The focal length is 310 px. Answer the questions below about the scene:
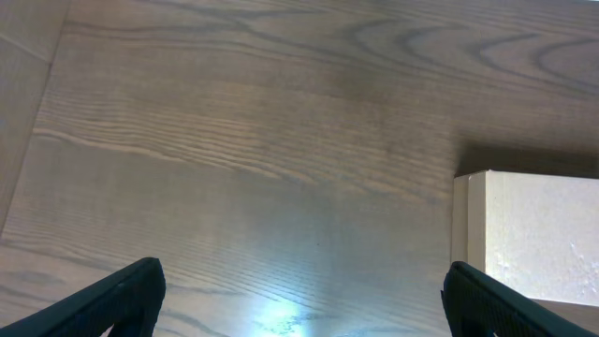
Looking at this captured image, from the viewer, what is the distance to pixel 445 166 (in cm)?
45.3

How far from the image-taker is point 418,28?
48.8 centimetres

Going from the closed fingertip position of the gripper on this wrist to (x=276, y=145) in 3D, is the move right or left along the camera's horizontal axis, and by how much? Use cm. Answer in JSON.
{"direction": "left", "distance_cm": 3.9}

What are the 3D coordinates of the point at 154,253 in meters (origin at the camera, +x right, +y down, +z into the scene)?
(-0.233, 0.134, 0.479)

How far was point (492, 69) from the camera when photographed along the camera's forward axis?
467mm

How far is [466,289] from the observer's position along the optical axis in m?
0.08

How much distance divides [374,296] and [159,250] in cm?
33.8

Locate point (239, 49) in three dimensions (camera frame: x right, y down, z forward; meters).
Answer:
(-0.106, -0.204, 0.515)

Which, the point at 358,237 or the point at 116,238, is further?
the point at 116,238

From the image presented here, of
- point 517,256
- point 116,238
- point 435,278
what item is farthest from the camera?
point 116,238

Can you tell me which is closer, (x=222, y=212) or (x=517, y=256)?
(x=517, y=256)

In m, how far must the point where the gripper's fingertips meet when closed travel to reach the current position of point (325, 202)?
0.37

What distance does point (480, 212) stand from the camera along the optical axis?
35.1 centimetres

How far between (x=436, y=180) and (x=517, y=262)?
0.504 ft

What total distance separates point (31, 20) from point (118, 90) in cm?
17.9

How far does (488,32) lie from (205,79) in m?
0.46

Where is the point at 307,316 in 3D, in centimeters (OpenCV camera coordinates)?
(0.9, 21.6, 44.3)

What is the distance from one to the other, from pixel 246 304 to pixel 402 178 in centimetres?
30.2

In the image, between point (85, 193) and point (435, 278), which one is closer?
point (435, 278)

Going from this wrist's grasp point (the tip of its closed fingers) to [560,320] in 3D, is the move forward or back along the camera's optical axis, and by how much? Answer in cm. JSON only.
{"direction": "back", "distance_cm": 3.5}

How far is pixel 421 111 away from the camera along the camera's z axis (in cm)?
46.8

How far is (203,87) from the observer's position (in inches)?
20.14

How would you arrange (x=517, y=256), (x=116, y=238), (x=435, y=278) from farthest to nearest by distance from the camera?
(x=116, y=238) > (x=435, y=278) > (x=517, y=256)

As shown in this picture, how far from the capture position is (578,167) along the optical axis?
434 millimetres

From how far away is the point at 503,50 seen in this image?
0.47 m

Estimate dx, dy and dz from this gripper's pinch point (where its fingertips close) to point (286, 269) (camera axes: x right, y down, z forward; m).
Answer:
(-0.021, 0.116, 0.360)

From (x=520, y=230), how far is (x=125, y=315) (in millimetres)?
387
